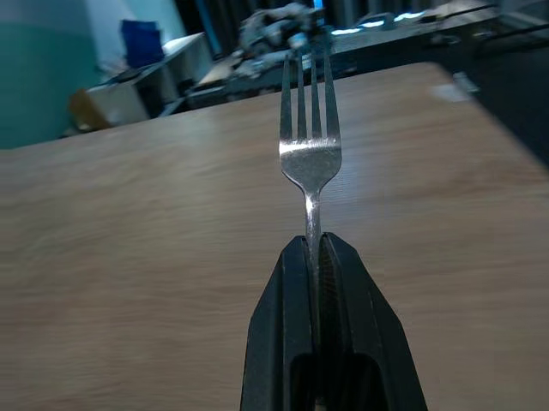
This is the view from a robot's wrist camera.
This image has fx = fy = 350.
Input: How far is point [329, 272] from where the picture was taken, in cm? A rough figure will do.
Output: 8 cm.
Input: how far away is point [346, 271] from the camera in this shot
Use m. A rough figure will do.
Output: 0.08 m.
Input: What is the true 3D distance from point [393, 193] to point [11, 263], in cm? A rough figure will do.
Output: 34 cm.
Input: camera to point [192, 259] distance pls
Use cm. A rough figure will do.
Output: 26 cm.
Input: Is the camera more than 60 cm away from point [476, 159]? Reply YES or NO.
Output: NO.
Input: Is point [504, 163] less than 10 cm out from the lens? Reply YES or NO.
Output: NO.
